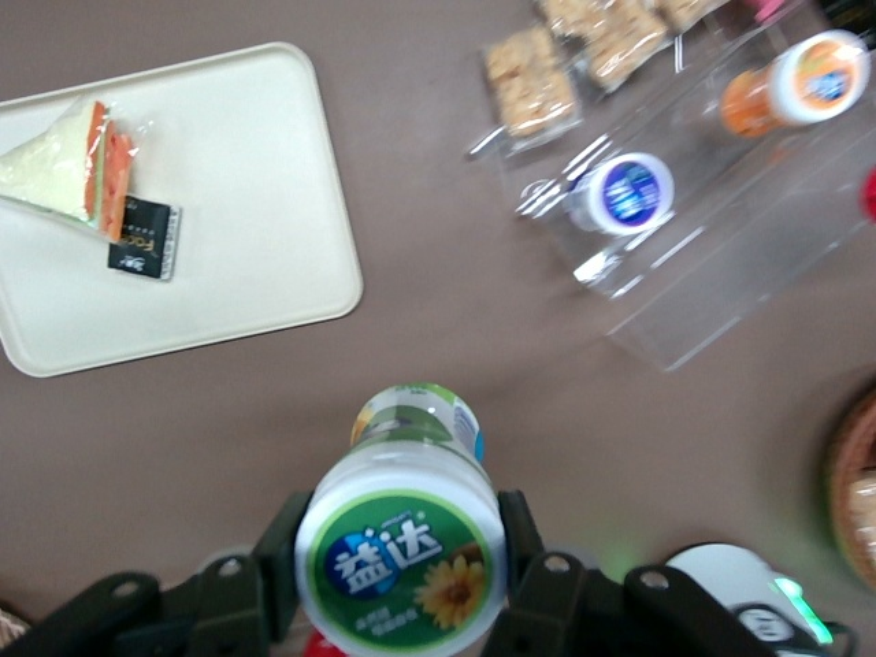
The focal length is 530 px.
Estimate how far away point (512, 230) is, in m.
0.533
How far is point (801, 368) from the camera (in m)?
0.559
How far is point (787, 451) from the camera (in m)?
0.576
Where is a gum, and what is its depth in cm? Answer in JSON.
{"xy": [401, 549], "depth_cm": 12.8}
